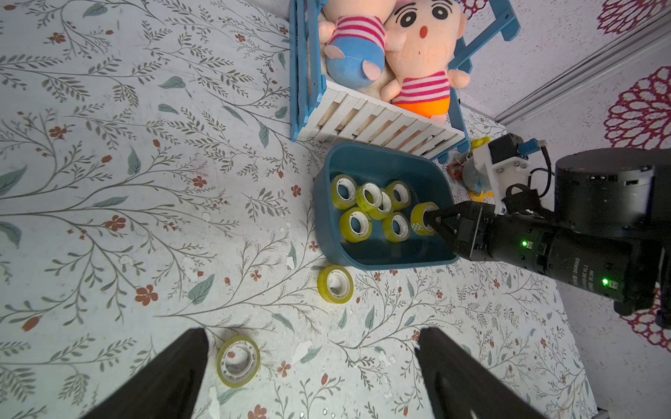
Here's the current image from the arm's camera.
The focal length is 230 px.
[request] Tell me how to nudge the arm so it's aiming right at the roll.
A) left by 9 cm, down by 16 cm
B) left by 9 cm, up by 16 cm
C) right by 9 cm, down by 16 cm
D) right by 9 cm, up by 16 cm
[reply] A
[request] How far ahead of the fingertips, along the gripper's axis, is the roll?
A) 20 cm
B) 14 cm
C) 9 cm
[reply] C
